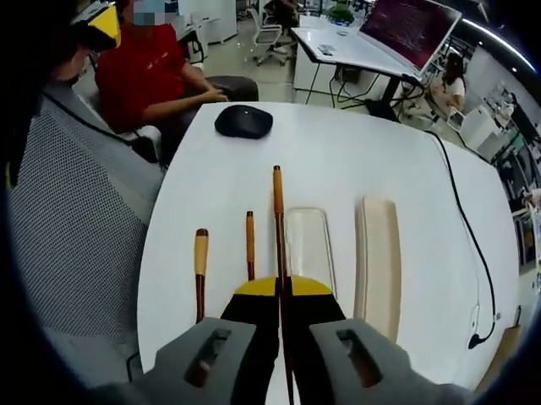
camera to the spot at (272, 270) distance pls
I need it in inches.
~7.2 in.
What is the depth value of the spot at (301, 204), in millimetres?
~221 mm.
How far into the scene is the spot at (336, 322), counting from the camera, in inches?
~2.2 in.
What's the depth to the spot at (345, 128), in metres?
~0.294 m.
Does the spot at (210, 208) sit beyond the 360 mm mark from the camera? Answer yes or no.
No.
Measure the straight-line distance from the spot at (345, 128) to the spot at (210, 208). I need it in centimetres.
~26.2 cm.
